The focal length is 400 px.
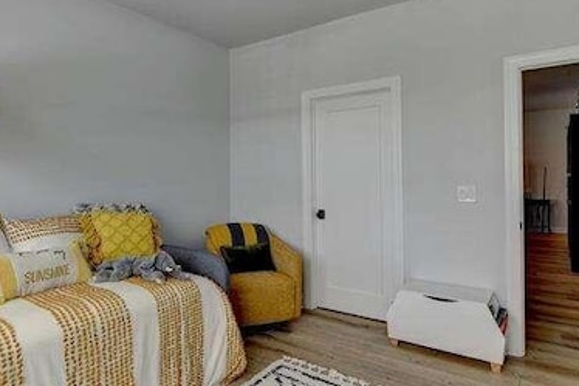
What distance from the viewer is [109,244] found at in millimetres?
2474

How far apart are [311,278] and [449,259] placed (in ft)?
3.91

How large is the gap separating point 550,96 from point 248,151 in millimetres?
5809

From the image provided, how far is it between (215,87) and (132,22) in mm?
1111

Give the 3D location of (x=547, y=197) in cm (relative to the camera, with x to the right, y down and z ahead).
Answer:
(488, 7, 880)

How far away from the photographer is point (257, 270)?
141 inches

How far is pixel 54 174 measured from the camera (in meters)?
2.61

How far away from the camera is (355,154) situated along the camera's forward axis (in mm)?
3705

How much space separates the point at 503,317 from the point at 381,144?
1.52m

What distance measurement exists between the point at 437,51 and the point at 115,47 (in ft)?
8.20

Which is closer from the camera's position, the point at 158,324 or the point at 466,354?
the point at 158,324

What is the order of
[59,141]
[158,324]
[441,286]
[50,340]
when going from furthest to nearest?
[441,286], [59,141], [158,324], [50,340]

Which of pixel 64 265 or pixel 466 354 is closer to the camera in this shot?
pixel 64 265

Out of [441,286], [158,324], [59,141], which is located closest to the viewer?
[158,324]

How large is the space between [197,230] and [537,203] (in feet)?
24.3

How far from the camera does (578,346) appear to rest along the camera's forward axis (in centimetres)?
323

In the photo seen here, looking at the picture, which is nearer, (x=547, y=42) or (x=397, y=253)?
(x=547, y=42)

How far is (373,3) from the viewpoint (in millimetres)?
3330

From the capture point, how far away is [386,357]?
9.57 ft

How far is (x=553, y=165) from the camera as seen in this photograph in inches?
344

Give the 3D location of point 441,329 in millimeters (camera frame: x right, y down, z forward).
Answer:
(965, 894, 2884)

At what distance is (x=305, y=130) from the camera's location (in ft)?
12.6

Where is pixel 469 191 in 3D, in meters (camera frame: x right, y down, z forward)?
(1.27, -0.02, 3.20)
